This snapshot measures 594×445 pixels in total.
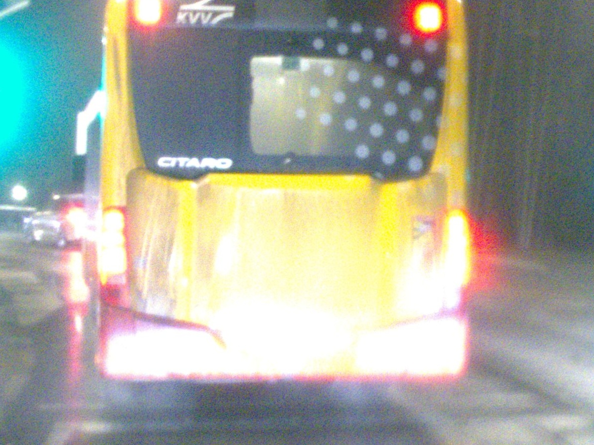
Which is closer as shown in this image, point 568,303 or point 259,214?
point 259,214

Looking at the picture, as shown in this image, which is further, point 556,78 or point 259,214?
point 556,78

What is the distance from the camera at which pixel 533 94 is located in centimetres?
5771

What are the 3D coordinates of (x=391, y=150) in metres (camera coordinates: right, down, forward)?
(0.61, -0.47, 11.18)

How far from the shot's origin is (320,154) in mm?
11060

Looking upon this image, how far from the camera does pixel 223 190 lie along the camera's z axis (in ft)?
36.1

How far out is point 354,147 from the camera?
36.5 feet

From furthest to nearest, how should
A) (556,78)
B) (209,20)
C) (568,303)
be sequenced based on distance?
(556,78), (568,303), (209,20)

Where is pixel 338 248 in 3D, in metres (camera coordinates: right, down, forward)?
(0.27, 0.16, 11.08)

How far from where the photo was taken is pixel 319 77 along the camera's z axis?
11.1m

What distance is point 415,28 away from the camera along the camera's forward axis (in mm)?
11152

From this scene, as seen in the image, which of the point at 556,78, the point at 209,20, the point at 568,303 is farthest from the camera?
the point at 556,78

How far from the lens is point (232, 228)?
36.1ft

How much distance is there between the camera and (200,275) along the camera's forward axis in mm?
10994

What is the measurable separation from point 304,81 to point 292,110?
202mm

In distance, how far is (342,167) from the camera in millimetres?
11047

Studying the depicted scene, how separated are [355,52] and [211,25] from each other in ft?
3.09

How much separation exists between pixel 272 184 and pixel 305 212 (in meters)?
0.28

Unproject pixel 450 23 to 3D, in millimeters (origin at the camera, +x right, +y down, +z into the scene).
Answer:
(995, -1283, 11190)

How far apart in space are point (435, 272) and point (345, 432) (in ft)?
4.58

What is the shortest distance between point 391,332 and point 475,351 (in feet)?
1.87

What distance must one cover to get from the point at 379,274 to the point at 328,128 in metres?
0.99
